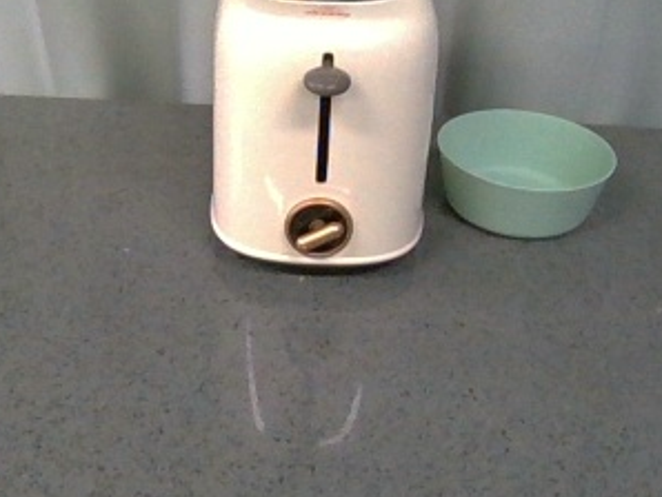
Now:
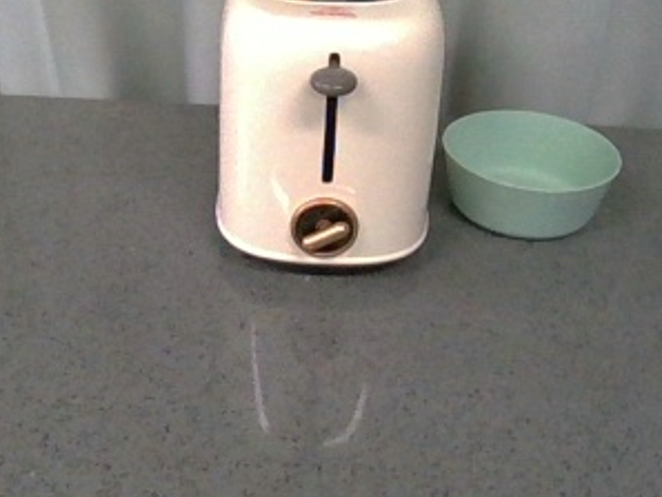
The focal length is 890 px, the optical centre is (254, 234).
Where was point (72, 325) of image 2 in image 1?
[65, 326]
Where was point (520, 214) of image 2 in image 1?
[515, 213]
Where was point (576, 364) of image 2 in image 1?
[571, 364]
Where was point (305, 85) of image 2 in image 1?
[298, 85]
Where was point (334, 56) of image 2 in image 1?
[327, 56]
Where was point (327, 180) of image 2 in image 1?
[321, 180]
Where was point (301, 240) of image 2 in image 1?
[295, 240]
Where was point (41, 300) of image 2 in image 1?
[34, 301]
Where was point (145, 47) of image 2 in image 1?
[140, 47]
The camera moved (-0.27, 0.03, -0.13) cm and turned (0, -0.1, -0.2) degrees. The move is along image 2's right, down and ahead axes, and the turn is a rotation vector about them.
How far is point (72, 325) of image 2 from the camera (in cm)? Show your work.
In image 1: (65, 326)
Lens distortion: small
Corrected for the turn = (65, 326) rotated by (0, 0.1, 0.2) degrees = (66, 325)
Parallax in x = 66 - 72 = -6 px, too small to triangulate
Depth ≈ 51.3 cm
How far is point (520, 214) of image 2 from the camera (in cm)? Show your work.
In image 1: (515, 213)
Lens distortion: small
Corrected for the turn = (515, 213) rotated by (0, 0.1, 0.2) degrees = (517, 214)
Parallax in x = 517 - 520 = -3 px, too small to triangulate
Depth ≈ 57.8 cm
